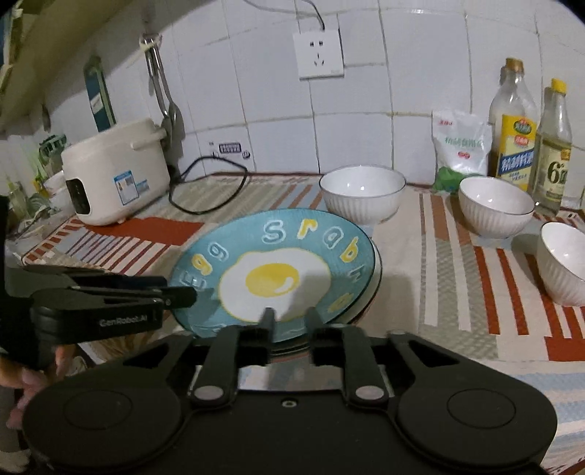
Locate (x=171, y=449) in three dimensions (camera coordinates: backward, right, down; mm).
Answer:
(-38, -22, 37)

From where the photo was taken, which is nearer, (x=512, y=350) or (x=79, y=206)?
(x=512, y=350)

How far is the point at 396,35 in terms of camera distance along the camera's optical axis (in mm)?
325

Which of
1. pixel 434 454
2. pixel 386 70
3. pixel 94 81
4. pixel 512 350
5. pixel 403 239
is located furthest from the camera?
pixel 94 81

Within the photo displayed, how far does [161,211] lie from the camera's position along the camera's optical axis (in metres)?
0.53

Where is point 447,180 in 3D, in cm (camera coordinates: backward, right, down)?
(-40.2, 27.5, -12.7)

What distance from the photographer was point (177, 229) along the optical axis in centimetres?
46.0

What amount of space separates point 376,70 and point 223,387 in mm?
509

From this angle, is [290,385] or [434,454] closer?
[434,454]

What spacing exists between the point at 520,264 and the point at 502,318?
4.23 inches

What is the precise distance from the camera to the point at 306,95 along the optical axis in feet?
1.51

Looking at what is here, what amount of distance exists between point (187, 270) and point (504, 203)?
440 millimetres

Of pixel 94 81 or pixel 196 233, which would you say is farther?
pixel 94 81

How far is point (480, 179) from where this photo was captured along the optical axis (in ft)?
1.07

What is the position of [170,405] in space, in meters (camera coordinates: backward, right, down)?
(-0.049, -0.026, 0.034)

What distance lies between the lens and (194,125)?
0.59 m

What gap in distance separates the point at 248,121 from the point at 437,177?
1.315ft

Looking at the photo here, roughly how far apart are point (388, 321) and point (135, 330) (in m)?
0.21

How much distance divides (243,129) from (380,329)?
1.664 feet

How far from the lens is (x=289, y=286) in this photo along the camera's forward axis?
0.854 feet

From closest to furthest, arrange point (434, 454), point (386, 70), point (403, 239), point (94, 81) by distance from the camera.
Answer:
point (434, 454) → point (403, 239) → point (386, 70) → point (94, 81)

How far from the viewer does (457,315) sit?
8.76 inches

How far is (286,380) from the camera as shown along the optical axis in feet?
0.68
